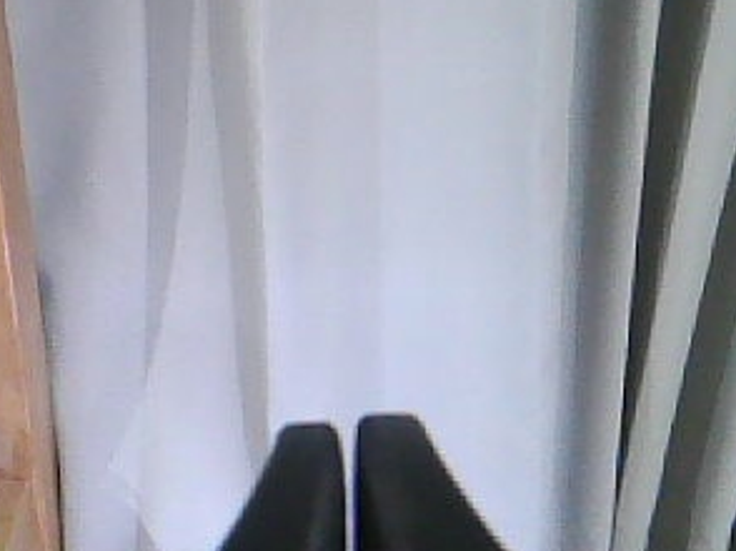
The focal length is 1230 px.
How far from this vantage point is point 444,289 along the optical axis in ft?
3.154

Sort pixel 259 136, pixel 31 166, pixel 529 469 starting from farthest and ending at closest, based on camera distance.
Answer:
pixel 529 469
pixel 31 166
pixel 259 136

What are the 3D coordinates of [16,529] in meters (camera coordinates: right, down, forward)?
(-0.251, 0.181, 0.899)

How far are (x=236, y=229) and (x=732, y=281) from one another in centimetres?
48.8

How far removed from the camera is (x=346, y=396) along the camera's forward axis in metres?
0.978

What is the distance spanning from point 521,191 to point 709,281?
0.306m

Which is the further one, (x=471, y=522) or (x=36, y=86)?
(x=36, y=86)

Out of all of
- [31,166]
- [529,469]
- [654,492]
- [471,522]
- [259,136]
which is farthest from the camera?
[654,492]

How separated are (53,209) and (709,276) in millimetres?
593

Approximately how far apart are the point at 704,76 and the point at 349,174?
305 millimetres

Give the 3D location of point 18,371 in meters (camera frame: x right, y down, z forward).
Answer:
(-0.248, 0.068, 0.883)

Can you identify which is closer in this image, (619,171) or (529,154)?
(529,154)

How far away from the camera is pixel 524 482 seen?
102.5 cm

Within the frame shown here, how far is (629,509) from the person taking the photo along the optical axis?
123.1 centimetres

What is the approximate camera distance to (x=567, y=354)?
1.011 m

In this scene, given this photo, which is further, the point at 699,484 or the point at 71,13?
the point at 699,484

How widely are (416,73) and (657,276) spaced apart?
13.06 inches

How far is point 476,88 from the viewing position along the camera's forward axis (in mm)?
896

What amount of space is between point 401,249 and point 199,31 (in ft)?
0.738

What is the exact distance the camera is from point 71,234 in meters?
0.940

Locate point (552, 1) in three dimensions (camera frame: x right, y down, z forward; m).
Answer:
(0.130, -0.193, 0.866)

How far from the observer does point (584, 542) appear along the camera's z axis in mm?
1234

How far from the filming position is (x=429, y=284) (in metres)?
0.960
